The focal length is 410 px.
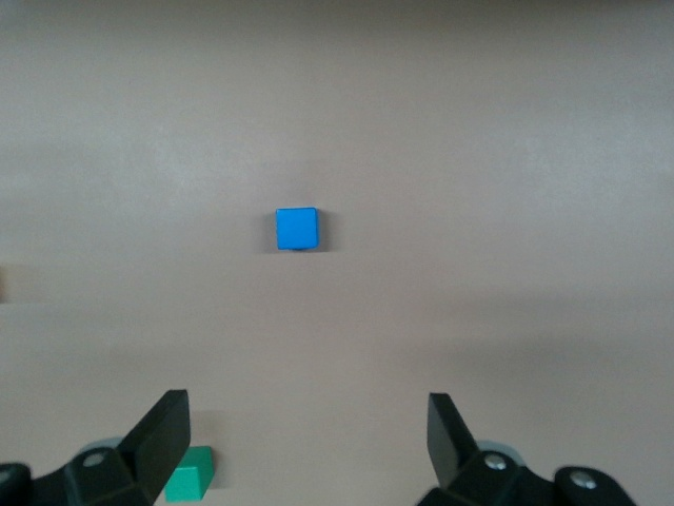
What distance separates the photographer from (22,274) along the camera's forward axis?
0.557 meters

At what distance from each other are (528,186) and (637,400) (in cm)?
33.5

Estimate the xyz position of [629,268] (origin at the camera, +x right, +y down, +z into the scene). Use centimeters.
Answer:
(38.7, 1.8, 54.0)

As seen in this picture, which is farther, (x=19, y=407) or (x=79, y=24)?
(x=19, y=407)

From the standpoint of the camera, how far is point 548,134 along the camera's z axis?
1.724 ft

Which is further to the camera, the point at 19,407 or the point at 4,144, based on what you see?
the point at 19,407

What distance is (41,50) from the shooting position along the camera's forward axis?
1.729ft

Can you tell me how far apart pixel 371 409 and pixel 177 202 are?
387 mm

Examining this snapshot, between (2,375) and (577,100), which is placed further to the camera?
(2,375)

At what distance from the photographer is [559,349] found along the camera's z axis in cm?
55.3

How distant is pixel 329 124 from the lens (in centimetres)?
53.0

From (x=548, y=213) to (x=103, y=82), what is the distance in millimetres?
609

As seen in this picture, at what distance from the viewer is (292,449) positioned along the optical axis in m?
0.575

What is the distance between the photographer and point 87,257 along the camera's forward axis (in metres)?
0.553

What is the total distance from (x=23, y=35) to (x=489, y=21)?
60.0 centimetres

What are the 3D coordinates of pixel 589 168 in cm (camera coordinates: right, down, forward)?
(32.6, -11.3, 52.8)

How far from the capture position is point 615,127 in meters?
0.523

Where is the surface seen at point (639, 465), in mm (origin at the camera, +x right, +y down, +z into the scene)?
(421, 295, 567)

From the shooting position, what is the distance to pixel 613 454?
56.6 cm

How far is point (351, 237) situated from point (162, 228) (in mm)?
254

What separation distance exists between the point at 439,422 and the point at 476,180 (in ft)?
1.496
